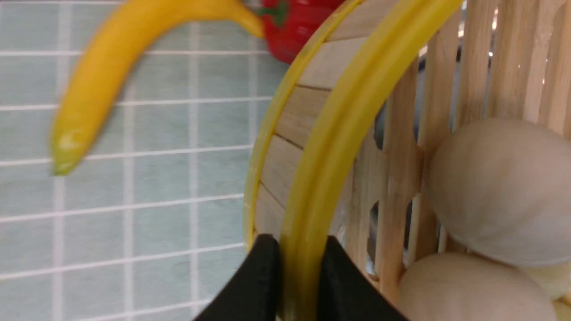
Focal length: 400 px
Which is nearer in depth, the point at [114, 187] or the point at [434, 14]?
The point at [434, 14].

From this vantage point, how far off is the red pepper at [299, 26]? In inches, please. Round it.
11in.

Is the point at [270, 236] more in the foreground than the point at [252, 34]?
Yep.

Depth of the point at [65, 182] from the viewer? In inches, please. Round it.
11in.

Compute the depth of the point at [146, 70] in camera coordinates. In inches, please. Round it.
12in.

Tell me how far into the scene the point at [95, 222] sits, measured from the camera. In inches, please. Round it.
11in.

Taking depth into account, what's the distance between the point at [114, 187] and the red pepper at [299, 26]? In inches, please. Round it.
7in.

